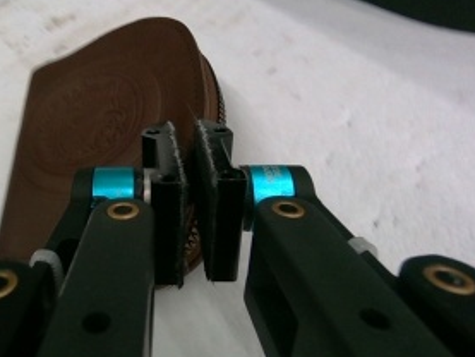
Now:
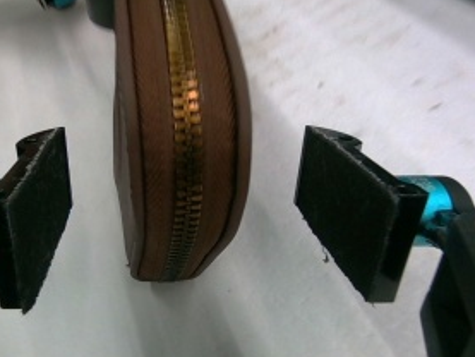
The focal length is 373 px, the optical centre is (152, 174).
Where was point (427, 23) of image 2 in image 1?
[264, 1]
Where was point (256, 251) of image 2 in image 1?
hidden
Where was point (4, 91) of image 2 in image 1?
out of view
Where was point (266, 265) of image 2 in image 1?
hidden
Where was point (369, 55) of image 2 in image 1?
[219, 36]
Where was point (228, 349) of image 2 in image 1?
hidden
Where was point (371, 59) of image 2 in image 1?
[220, 39]
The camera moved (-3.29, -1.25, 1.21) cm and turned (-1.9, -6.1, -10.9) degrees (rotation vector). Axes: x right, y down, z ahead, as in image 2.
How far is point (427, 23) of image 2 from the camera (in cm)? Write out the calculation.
Same point in image 1: (264, 1)
Lens distortion: small
Corrected for the turn = (264, 1) rotated by (1.9, 6.1, 10.9) degrees = (345, 8)
Shift in x = 345 - 427 = -82 px
Pixels from centre = 345 - 152 = 193 px
Depth = (focal length * move right - pixels from centre * move ahead) / shift = (373 * (-3.29) - 193 * 1.21) / (-82) = (-1227.17 - 233.53) / (-82) = -1460.7 / (-82) = 17.8 cm
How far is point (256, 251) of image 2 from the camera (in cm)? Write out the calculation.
Same point in image 1: hidden, so can't triangulate
Depth ~ 13.3 cm
